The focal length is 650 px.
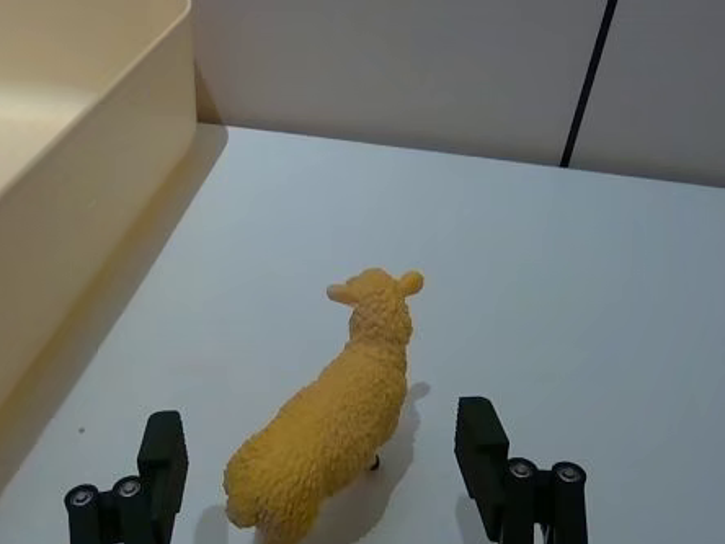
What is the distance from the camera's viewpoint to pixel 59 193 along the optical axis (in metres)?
0.220

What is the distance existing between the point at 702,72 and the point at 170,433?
0.296m

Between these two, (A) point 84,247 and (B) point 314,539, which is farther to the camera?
(A) point 84,247

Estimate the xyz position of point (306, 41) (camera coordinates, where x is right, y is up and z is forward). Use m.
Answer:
(-0.031, 0.124, 0.349)

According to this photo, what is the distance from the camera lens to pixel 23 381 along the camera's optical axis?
0.231 m

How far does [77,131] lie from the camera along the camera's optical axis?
221mm

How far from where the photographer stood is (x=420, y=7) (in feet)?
1.070

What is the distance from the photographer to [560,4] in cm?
31.2

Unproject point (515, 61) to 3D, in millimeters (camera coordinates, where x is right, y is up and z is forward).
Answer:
(76, 106, 335)

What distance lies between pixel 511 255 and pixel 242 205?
0.134 metres

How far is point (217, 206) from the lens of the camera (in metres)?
0.323

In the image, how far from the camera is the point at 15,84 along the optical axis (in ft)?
1.233

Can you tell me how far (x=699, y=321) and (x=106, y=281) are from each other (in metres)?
0.255

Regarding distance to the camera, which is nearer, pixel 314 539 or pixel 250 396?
pixel 314 539

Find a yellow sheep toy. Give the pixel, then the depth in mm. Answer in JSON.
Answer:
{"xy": [332, 409], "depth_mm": 173}

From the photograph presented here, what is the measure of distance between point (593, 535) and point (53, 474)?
0.581 ft

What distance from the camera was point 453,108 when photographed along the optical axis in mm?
360

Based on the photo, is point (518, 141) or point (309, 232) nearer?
point (309, 232)
